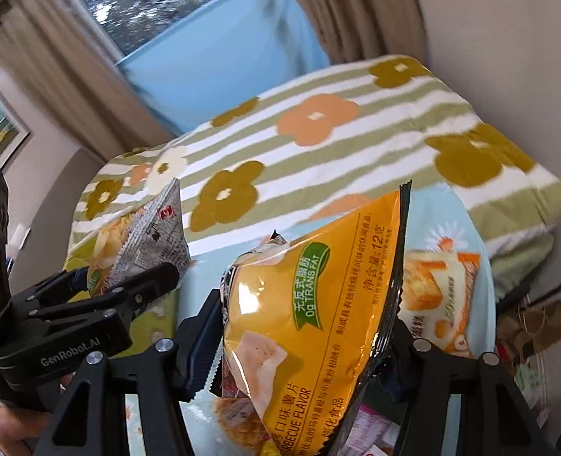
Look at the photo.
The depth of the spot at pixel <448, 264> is 19.1 centimeters.
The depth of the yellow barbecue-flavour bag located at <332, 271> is 8.1 centimeters.
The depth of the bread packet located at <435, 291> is 17.8 centimeters.
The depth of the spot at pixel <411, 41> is 81.9 centimeters.
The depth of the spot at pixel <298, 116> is 84.3 centimeters.
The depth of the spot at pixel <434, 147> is 47.7 centimeters.
